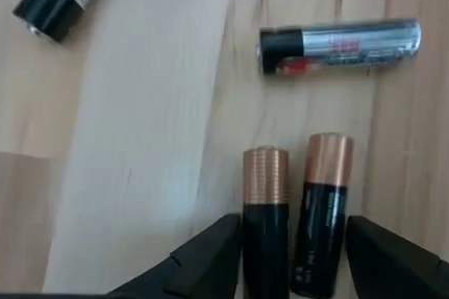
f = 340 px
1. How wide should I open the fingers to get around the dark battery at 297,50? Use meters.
The width across the dark battery at 297,50 works out to 0.012 m.
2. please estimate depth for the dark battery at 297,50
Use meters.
The camera sees the dark battery at 297,50 at a depth of 0.104 m.
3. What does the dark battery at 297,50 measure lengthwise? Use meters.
The longest visible dimension of the dark battery at 297,50 is 0.051 m.
